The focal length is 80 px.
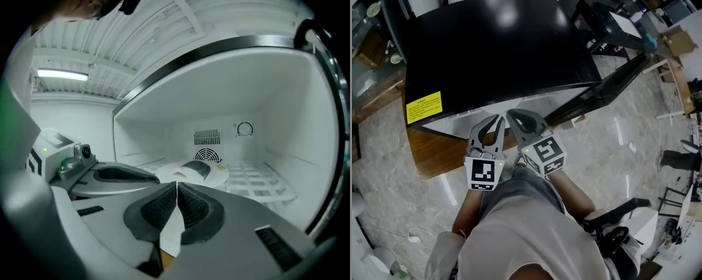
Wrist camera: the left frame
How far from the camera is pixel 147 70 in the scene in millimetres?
1709

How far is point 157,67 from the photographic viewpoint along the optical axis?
1658 mm

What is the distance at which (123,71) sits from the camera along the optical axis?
4.934ft
